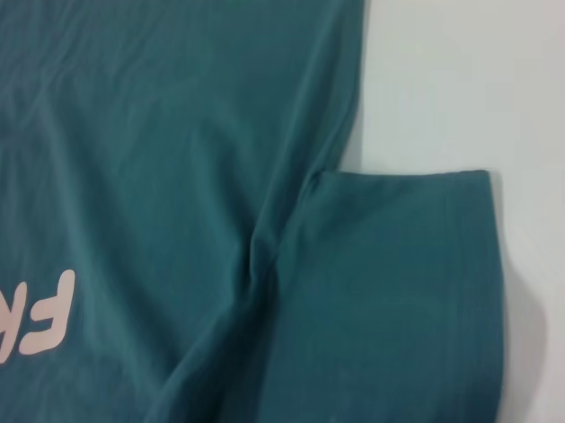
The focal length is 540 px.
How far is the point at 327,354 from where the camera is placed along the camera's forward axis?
0.237 metres

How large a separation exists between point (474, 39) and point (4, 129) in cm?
33.4

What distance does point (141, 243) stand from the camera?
31.0 cm

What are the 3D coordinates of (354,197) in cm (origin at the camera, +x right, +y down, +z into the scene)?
(3.5, -0.7, 26.0)

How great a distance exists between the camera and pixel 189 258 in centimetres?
29.1

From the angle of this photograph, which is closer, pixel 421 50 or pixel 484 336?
pixel 484 336

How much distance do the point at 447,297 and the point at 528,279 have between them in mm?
32

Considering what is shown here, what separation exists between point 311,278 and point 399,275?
0.135ft

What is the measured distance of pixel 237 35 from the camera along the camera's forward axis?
13.83 inches

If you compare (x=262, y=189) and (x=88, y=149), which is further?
(x=88, y=149)

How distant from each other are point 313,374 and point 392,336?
39mm

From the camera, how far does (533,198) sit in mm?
231

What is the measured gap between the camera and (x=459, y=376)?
211mm

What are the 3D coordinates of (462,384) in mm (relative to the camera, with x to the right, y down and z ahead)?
(69, 66, 209)

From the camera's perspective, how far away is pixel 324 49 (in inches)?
12.19

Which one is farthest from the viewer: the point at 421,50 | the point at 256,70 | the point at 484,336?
the point at 256,70

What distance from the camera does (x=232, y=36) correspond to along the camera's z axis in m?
0.353

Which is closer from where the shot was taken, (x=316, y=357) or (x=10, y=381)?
(x=316, y=357)

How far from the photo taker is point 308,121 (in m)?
0.292

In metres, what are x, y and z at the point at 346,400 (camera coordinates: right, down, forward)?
(0.026, 0.079, 0.226)

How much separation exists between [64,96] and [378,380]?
304 mm

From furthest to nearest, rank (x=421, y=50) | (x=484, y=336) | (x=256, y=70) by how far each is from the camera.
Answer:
1. (x=256, y=70)
2. (x=421, y=50)
3. (x=484, y=336)

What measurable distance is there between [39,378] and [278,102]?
20.1 centimetres
